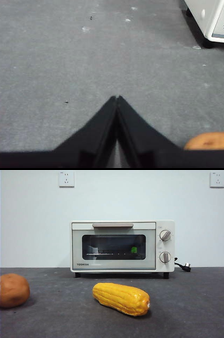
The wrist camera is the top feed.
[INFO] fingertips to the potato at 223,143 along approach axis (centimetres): 6.3
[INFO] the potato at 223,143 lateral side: right
